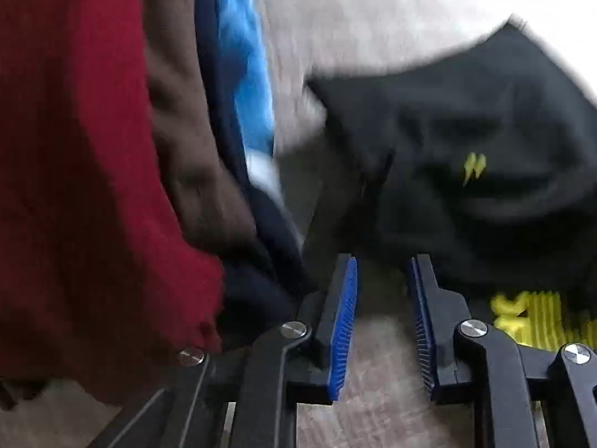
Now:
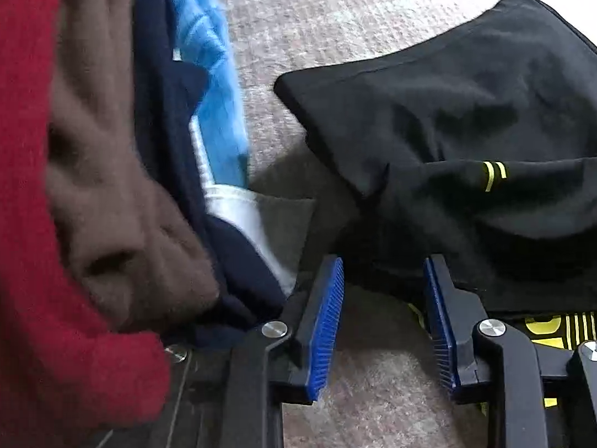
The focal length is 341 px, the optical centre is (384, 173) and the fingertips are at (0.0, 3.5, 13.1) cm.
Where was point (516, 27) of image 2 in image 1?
[507, 55]
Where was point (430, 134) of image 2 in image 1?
[427, 134]
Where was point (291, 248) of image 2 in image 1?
[302, 218]
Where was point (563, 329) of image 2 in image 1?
[525, 310]
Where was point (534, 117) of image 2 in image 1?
[512, 132]
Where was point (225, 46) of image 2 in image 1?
[258, 43]
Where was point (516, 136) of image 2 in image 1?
[495, 146]
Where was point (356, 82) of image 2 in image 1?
[372, 84]
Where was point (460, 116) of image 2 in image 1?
[450, 124]
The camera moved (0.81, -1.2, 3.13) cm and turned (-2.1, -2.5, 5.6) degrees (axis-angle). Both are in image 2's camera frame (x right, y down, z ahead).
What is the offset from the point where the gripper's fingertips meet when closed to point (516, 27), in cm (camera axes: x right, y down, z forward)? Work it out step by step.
In image 1: (507, 55)
Lens distortion: too large to triangulate
Estimated depth ~ 18.8 cm
Right of the camera ~ 8.3 cm
Down from the camera ~ -9.1 cm
From the fingertips = (right, down, depth) - fingertips = (8.3, -9.1, 18.8) - (0.0, 3.5, 13.1) = (8.3, -12.6, 5.7) cm
Between the fingers? no
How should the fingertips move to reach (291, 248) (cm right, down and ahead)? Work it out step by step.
In image 1: (302, 218)
Lens distortion: small
With the camera's turn undone = (302, 218) rotated by (2.1, 2.5, -5.6) degrees = (322, 212)
Shift in y = 212 - 248 = -36 px
Pixels from centre = 212 - 173 = 39 px
Depth = (focal length * move down - pixels from centre * move ahead) / shift = (341 * (-1.2) - 39 * 3.13) / (-36) = (-409.2 - 122.07) / (-36) = -531.27 / (-36) = 14.8 cm
Right of the camera ~ -4.2 cm
Down from the camera ~ 3.4 cm
From the fingertips = (right, down, depth) - fingertips = (-4.2, 3.4, 14.8) - (0.0, 3.5, 13.1) = (-4.2, -0.1, 1.7) cm
Between the fingers? no
